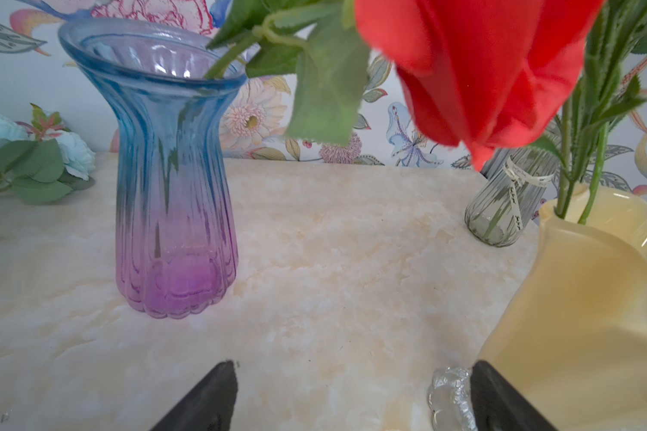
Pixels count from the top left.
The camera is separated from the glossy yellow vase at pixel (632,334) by 13 centimeters.
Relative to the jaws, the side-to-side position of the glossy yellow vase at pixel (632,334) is 13 centimeters to the right.
